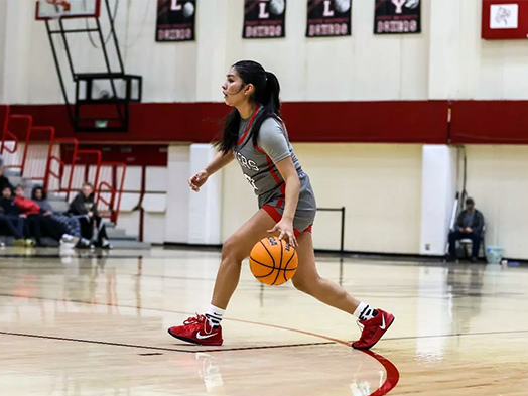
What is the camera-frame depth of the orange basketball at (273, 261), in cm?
516.4
